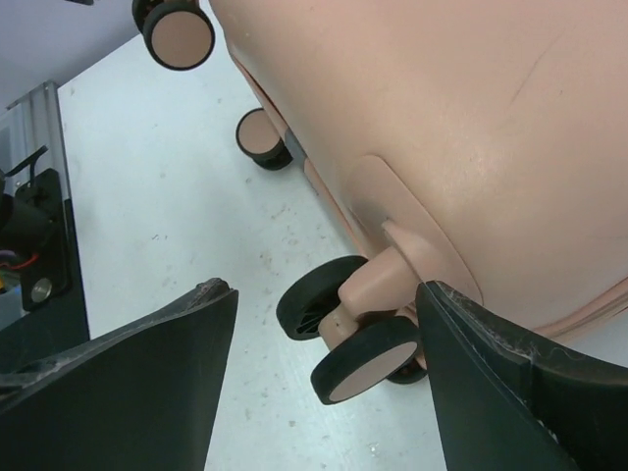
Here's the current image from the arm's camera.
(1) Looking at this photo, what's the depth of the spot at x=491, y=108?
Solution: Maybe 16.6 cm.
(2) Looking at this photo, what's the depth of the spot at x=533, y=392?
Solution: Maybe 6.4 cm.
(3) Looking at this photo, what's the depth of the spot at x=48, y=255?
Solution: Maybe 54.8 cm.
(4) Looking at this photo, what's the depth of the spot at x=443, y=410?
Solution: Maybe 11.6 cm.
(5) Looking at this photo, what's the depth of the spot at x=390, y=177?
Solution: Maybe 17.4 cm.
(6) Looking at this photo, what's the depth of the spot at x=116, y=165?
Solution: Maybe 58.0 cm.
